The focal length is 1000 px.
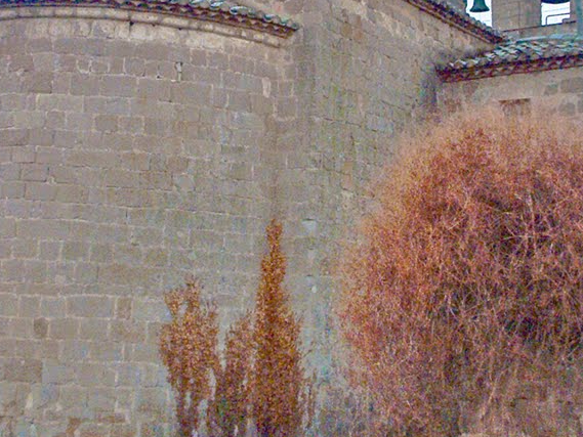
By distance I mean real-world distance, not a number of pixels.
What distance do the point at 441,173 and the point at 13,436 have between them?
5.55 meters

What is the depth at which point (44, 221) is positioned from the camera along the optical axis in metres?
9.55

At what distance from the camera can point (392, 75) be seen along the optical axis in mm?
12112

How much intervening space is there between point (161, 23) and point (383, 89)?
10.1 feet

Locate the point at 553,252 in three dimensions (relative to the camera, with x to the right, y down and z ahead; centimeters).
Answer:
(136, 17, 525)

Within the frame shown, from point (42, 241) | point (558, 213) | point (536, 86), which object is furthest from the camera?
point (536, 86)

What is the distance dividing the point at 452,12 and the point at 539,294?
853 cm

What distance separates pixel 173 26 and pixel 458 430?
545 cm

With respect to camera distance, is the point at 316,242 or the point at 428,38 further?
the point at 428,38

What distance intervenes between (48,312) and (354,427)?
336 cm

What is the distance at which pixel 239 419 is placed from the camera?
992cm

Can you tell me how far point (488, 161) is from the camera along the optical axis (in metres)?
5.51

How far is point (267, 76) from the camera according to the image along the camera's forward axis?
1058 centimetres

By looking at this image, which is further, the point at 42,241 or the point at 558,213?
the point at 42,241

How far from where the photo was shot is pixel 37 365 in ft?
30.8

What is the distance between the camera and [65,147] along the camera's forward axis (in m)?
9.66

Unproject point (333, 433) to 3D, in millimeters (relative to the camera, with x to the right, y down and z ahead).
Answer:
(429, 2205, 10399)

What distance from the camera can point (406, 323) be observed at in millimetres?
5542

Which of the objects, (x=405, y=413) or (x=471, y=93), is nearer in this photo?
(x=405, y=413)

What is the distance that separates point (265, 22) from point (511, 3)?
6.24 metres

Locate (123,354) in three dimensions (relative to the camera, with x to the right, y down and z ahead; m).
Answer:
(-1.60, 1.29, 9.53)

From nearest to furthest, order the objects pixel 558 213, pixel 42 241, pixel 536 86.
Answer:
pixel 558 213
pixel 42 241
pixel 536 86

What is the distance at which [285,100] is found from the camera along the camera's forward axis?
34.8 feet
